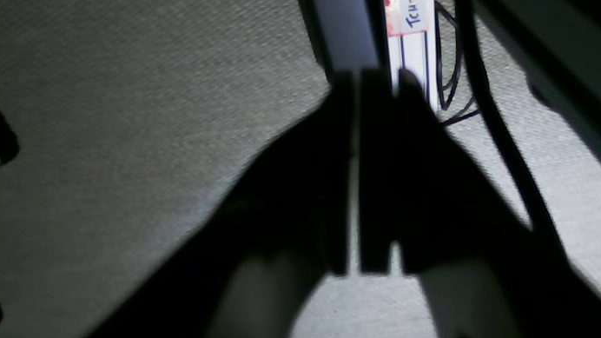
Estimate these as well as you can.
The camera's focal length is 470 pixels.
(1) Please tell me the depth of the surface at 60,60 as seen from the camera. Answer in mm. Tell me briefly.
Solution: From the viewpoint of this photo, the surface at 60,60 is 641 mm away.
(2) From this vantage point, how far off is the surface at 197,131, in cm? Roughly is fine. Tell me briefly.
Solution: The camera is separated from the surface at 197,131 by 70 cm.
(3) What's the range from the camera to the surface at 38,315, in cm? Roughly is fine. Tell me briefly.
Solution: Measured from the camera, the surface at 38,315 is 96 cm away.
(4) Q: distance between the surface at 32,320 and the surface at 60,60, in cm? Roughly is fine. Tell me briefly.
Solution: The distance from the surface at 32,320 to the surface at 60,60 is 56 cm.
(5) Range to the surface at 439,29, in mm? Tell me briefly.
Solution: The estimated depth of the surface at 439,29 from the camera is 581 mm.
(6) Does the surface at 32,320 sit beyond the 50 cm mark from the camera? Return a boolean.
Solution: true
